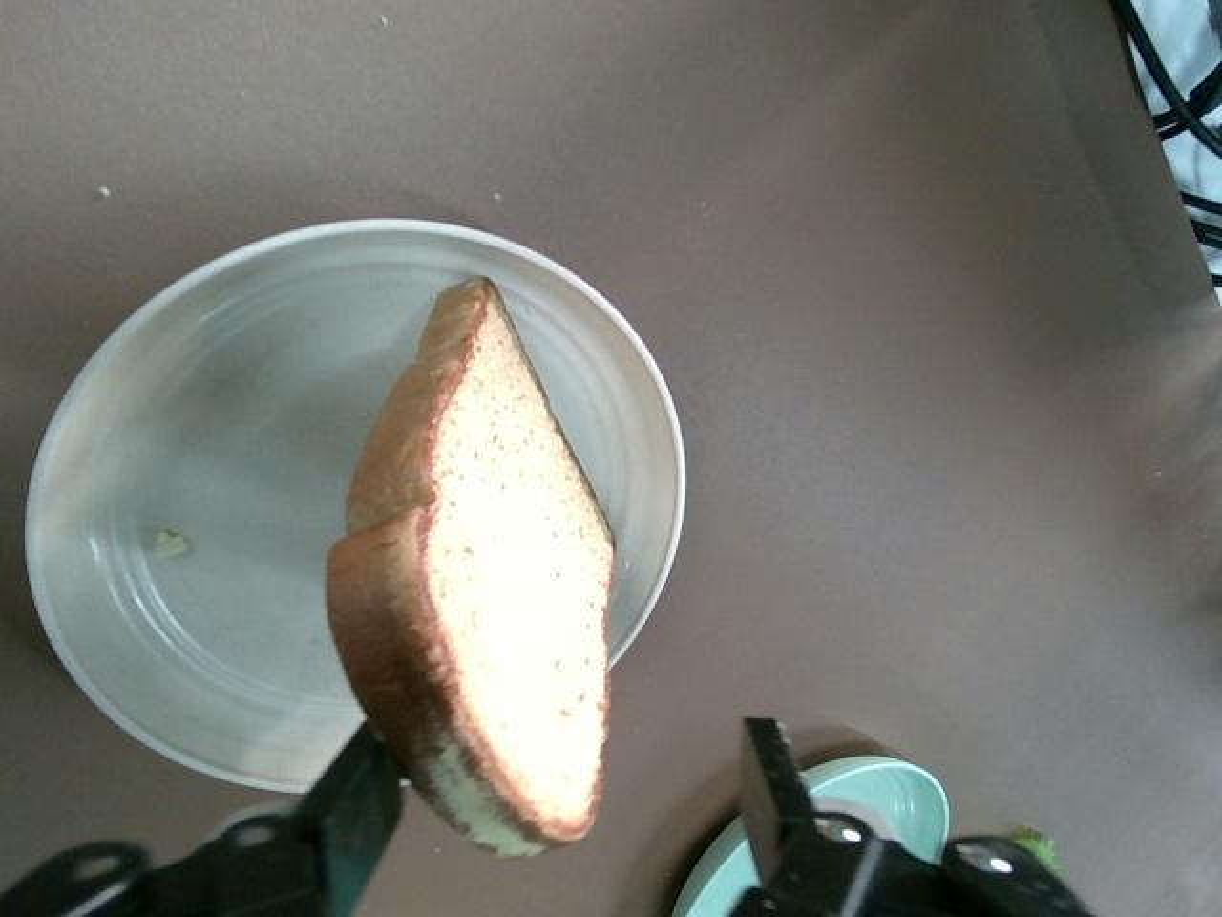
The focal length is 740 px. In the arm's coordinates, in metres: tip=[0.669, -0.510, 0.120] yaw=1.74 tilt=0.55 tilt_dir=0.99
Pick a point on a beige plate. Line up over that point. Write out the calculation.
Beige plate: at (155, 440)
Going straight down, the gripper lands at: (565, 735)
Gap right in the image ≈ -0.081 m
Gap up in the image ≈ 0.044 m
Image right, in the arm's axes = (cos(yaw), sin(yaw)) = (cos(1.74), sin(1.74)) = (-0.168, 0.986)
Image up, in the arm's axes = (-sin(yaw), cos(yaw)) = (-0.986, -0.168)
Move = gap right × image right + gap up × image up = -0.081 × (-0.168, 0.986) + 0.044 × (-0.986, -0.168) = (-0.030, -0.087) m
Target = tip + move = (0.669, -0.510) + (-0.030, -0.087) = (0.639, -0.597) m
Length of the move = √((-0.030)² + (-0.087)²) = 0.092 m
Lined up before the move (within 0.02 m)? 0.092 ≥ 0.02, so no
